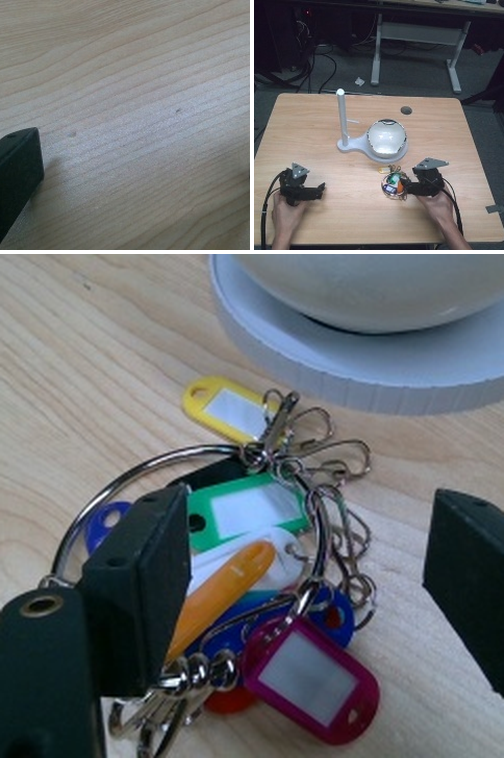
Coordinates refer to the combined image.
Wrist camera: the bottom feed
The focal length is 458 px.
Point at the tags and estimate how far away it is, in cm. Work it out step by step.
Position in the image: (253, 509)
Endpoints: (239, 480), (249, 531)
Size in pixels = √((249 − 239)² + (531 − 480)²) = 52 px
Physical size ≈ 1.8 cm
Depth = focal length × physical size ÷ size in pixels = 458 × 1.8 ÷ 52 = 15.9 cm
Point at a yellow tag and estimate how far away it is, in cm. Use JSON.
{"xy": [221, 401], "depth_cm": 18.1}
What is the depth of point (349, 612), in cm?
12.9
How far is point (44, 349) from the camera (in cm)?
20.0
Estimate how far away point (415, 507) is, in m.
0.16
